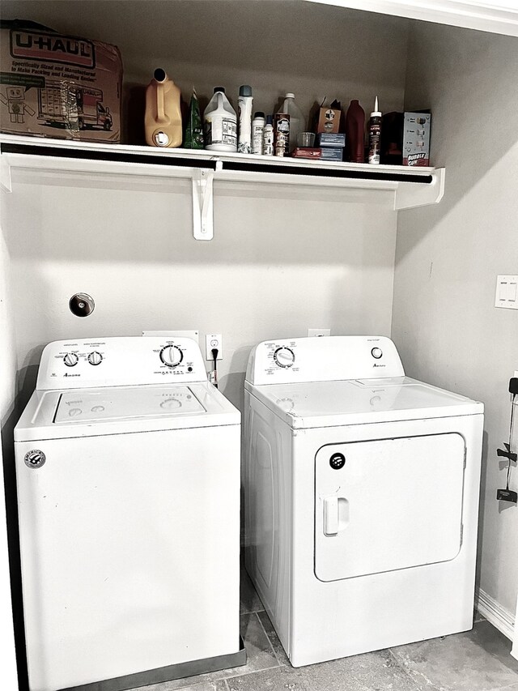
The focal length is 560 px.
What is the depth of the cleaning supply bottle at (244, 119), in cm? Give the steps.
Edge pixels: (245, 85), (245, 154)
True size: about 26.1 cm
Apparent size = 154 - 85 = 69 px
Depth = focal length * true size / apparent size = 560 * 26.1 / 69 = 211.8 cm
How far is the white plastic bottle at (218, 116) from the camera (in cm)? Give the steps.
Edge pixels: (219, 87), (221, 151)
True size: about 23.7 cm
Apparent size = sqrt((221 - 219)^2 + (151 - 87)^2) = 64 px
Depth = focal length * true size / apparent size = 560 * 23.7 / 64 = 207.4 cm
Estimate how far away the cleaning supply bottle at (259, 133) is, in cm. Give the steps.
Edge pixels: (259, 111), (257, 154)
True size: about 16.6 cm
Apparent size = sqrt((259 - 257)^2 + (154 - 111)^2) = 43 px
Depth = focal length * true size / apparent size = 560 * 16.6 / 43 = 216.2 cm
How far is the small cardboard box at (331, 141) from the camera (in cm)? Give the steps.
Edge pixels: (317, 140), (345, 140)
True size: about 11.4 cm
Apparent size = 345 - 317 = 28 px
Depth = focal length * true size / apparent size = 560 * 11.4 / 28 = 228.0 cm
